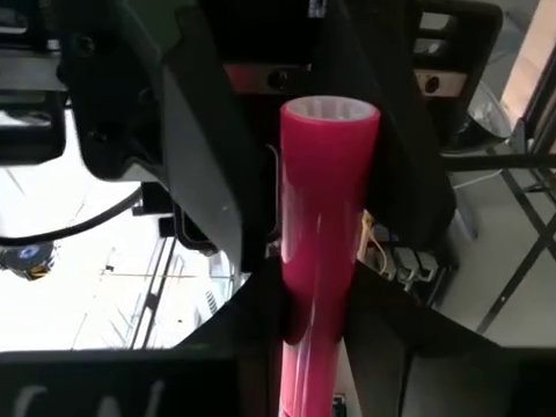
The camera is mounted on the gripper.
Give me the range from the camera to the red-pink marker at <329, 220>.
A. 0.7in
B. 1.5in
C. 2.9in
C. 2.9in

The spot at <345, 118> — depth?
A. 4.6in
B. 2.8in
B. 2.8in

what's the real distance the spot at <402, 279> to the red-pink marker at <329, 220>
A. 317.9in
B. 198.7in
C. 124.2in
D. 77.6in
C. 124.2in

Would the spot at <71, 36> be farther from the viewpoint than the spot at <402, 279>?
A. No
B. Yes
A. No

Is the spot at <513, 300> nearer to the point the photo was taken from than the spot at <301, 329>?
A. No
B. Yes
A. No

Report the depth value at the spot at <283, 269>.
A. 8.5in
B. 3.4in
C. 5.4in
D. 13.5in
B. 3.4in

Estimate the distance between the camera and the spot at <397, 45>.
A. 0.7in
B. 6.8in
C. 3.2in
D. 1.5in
C. 3.2in

